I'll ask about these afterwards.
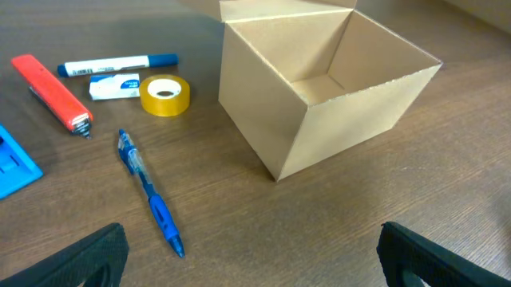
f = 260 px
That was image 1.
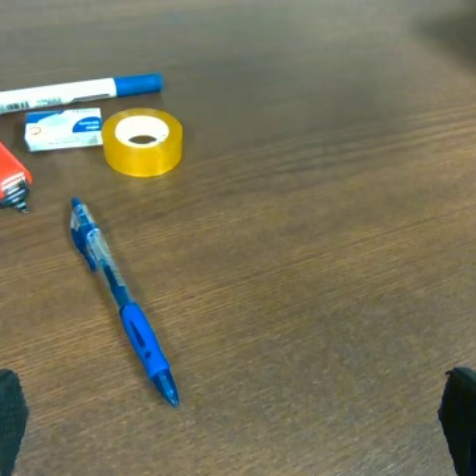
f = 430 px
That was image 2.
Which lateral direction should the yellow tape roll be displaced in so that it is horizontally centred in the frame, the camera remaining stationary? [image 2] right
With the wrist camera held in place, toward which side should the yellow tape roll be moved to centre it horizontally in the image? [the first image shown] right
